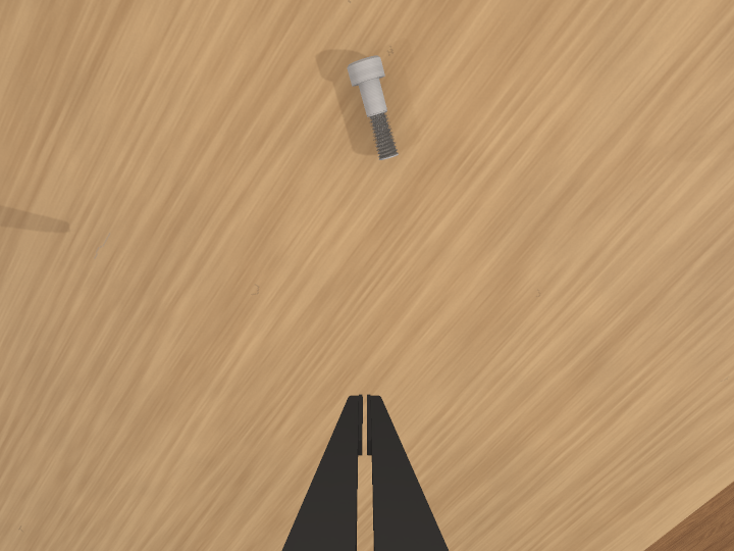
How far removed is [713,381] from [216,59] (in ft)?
0.82

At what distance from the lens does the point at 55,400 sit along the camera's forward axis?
22.4 cm

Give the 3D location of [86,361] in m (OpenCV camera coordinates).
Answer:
(-0.131, 0.040, 0.216)

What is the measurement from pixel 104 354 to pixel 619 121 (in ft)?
0.79

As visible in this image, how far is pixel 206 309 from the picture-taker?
205mm

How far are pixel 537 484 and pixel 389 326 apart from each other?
11.4 centimetres

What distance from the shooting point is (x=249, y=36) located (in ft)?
0.55

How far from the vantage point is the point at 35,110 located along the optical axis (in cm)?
17.9

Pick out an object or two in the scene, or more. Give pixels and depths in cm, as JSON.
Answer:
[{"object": "bolt", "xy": [373, 101], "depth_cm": 16.5}]

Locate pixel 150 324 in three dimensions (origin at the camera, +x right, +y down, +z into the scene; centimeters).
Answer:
(-9.8, 2.2, 20.9)

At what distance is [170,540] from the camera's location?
0.25 meters

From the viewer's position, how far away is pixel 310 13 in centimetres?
16.5

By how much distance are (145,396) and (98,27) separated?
0.518 ft

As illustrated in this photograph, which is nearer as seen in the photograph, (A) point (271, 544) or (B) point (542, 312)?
(B) point (542, 312)

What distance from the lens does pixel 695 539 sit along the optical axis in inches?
43.98

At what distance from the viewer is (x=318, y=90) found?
173 mm

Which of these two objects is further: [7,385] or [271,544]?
[271,544]

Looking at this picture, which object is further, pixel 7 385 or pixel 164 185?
pixel 7 385
